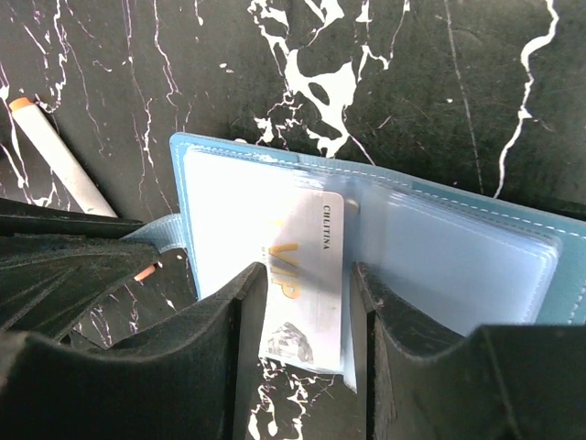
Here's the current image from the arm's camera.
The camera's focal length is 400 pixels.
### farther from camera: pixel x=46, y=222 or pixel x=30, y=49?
pixel x=30, y=49

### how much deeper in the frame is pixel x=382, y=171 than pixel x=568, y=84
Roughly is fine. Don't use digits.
thirty-eight millimetres

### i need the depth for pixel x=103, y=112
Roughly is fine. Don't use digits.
two hundred nine millimetres

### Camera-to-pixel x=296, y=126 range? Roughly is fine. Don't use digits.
one hundred forty-seven millimetres

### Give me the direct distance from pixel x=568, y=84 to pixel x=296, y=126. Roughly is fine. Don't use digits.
eighty-six millimetres

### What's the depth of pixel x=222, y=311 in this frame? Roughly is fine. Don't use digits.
ninety-four millimetres

